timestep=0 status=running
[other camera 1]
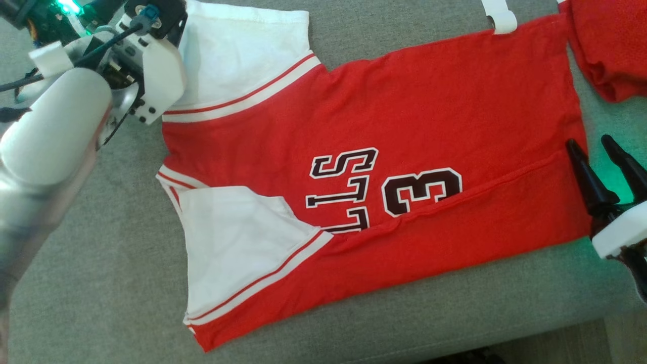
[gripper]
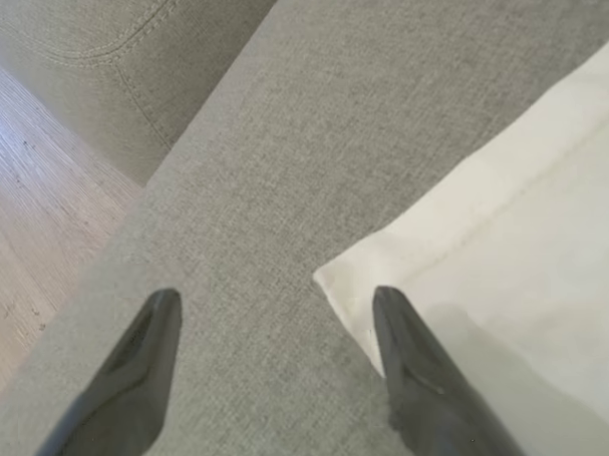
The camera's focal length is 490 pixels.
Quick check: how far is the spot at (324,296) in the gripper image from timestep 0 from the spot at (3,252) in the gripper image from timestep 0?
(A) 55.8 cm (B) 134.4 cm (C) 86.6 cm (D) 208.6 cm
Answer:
C
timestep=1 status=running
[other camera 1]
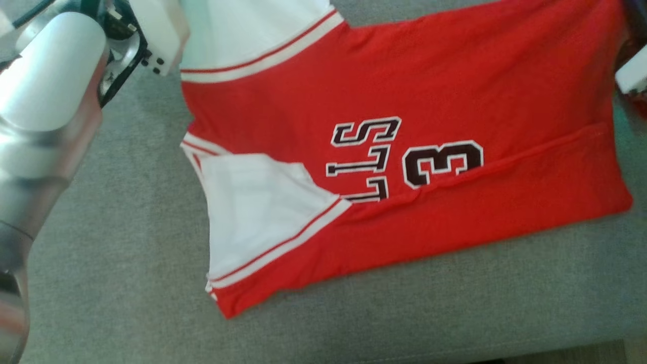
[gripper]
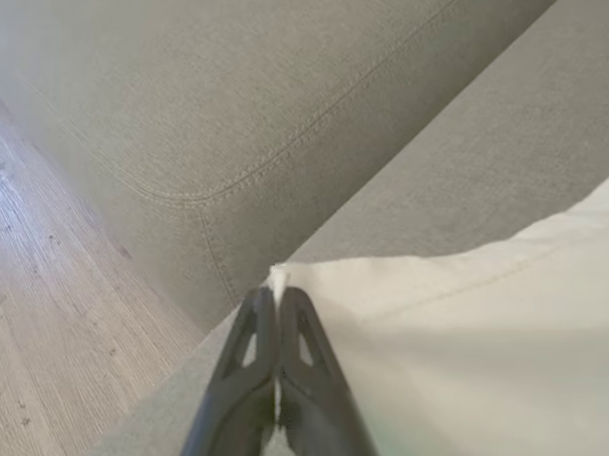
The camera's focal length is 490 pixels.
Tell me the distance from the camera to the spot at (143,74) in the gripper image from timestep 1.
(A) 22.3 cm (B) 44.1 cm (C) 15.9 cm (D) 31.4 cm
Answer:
B
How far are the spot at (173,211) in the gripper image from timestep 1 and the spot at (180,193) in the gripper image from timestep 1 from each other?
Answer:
1.5 cm.
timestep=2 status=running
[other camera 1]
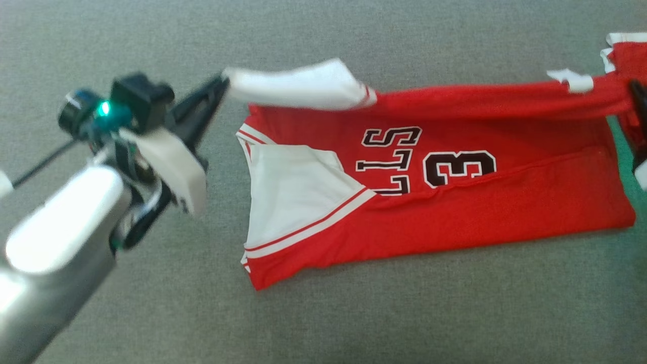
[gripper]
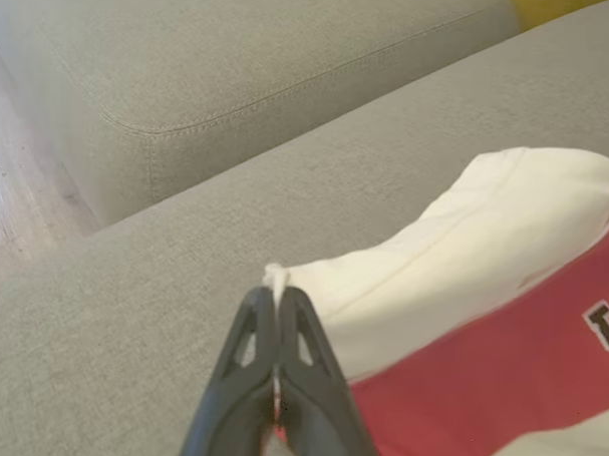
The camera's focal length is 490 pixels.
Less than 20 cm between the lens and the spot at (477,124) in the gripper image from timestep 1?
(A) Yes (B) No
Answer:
B
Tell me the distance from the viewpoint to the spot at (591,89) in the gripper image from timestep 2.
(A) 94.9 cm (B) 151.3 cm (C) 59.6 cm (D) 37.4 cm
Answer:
D
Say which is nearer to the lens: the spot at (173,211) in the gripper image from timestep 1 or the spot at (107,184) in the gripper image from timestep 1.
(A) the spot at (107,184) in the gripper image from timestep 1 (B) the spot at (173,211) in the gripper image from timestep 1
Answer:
B
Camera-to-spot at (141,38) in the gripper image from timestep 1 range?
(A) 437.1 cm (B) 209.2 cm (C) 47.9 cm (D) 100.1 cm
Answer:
C
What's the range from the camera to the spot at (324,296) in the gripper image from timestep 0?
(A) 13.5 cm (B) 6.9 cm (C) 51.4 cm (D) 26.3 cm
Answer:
A
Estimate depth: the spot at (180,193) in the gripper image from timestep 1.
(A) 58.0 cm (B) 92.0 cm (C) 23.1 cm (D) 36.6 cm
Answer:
D
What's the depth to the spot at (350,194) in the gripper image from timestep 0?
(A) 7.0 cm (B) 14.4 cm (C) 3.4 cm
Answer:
B
